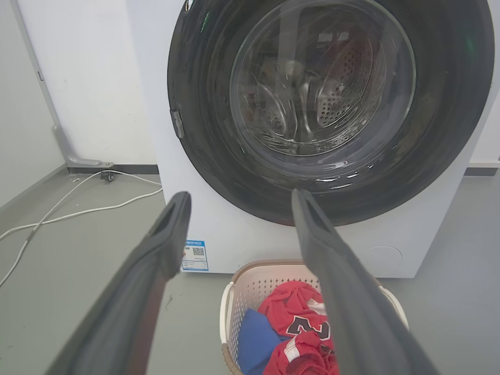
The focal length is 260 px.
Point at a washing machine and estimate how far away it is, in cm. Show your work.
Location: (316, 95)
Endpoints: (154, 138), (476, 138)
Apparent span = 476 - 154 = 322 px
Physical span ≈ 59.4 cm
Depth = focal length · physical span / apparent span = 260 · 59.4 / 322 = 48.0 cm
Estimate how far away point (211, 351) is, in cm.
53.5
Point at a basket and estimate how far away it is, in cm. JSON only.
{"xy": [261, 276], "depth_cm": 55.8}
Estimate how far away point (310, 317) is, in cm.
50.3
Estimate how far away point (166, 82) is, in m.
0.423
